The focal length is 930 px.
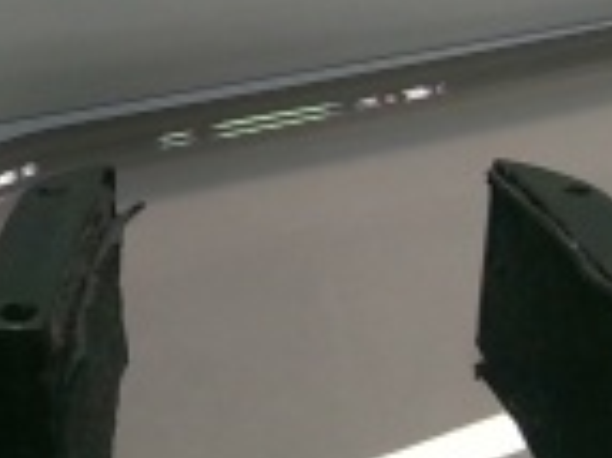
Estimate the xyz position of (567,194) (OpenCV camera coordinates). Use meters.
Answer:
(0.025, -0.004, 0.095)

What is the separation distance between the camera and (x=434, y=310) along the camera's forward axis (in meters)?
0.176

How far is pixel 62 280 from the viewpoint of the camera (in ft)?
0.255

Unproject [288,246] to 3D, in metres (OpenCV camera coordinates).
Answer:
(-0.004, 0.003, 0.178)

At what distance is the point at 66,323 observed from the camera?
7.6 cm

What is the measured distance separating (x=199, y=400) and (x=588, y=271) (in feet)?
0.286

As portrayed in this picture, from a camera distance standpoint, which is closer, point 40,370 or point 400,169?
point 40,370

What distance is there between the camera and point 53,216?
8.9 centimetres

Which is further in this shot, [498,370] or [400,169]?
[400,169]

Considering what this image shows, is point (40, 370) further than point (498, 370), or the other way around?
point (498, 370)

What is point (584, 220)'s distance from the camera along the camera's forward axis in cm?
9.0

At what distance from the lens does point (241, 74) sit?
0.193 metres

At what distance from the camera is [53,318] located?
0.072 meters

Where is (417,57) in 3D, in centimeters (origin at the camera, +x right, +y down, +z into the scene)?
(2.4, -3.9, 21.1)

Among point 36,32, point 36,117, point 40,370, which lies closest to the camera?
point 40,370

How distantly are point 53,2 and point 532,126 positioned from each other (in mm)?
109

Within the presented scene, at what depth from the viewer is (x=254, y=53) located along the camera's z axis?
0.188 metres

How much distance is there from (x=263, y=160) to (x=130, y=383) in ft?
0.185

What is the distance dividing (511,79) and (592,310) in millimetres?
144

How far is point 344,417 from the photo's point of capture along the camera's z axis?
0.160 m

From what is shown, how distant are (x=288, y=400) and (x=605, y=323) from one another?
8.6 centimetres

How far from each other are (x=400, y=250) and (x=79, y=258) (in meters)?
0.107

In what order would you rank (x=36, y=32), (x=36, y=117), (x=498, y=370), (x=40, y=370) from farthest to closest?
1. (x=36, y=117)
2. (x=36, y=32)
3. (x=498, y=370)
4. (x=40, y=370)
